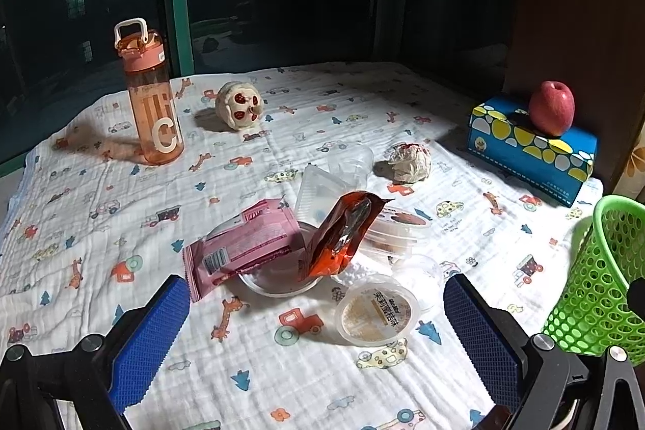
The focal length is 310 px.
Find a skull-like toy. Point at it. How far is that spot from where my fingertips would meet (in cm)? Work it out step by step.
Where the fingertips would meet: at (313, 271), depth ≈ 13.1 cm
Skull-like toy: at (239, 103), depth ≈ 52.1 cm
Forward = object depth - fingertip depth = 52.1 - 13.1 = 39.0 cm
Right of the fingertips ≈ -12.9 cm
Down from the fingertips ≈ -18.3 cm
Straight-line distance = √(forward² + right² + down²) = √(39.0² + (-12.9)² + (-18.3)²) = 45.0 cm
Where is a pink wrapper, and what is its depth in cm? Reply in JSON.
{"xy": [264, 232], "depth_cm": 30.4}
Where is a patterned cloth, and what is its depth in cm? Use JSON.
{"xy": [247, 418], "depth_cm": 19.4}
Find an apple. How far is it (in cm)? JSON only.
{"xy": [553, 101], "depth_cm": 35.3}
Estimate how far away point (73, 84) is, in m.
0.51
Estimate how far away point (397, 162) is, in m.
0.43
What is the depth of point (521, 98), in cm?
51.9
